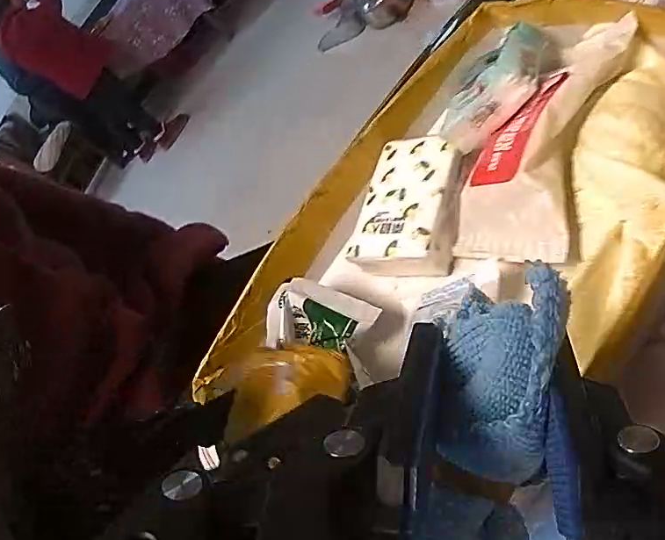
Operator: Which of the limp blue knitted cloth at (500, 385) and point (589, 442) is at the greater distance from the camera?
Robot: limp blue knitted cloth at (500, 385)
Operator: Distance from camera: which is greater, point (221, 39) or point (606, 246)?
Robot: point (221, 39)
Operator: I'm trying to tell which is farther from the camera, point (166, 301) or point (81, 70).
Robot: point (81, 70)
